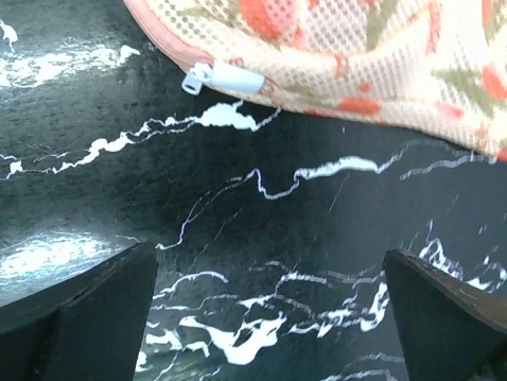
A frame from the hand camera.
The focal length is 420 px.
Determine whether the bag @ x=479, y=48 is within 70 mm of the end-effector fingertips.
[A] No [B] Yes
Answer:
[A] No
